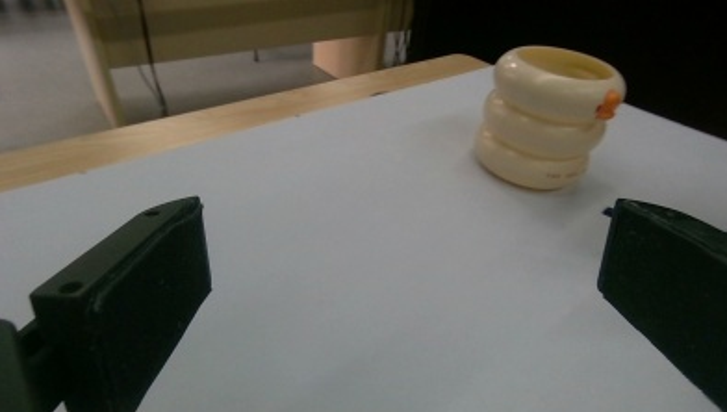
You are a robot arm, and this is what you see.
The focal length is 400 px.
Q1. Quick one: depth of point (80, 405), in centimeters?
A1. 6.2 cm

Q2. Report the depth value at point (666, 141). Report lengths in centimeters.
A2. 45.0 cm

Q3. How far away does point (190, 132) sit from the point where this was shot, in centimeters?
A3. 41.3 cm

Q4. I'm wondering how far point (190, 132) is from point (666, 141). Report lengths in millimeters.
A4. 520 mm

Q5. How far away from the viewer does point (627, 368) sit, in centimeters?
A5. 22.7 cm

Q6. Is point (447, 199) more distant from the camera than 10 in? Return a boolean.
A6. True

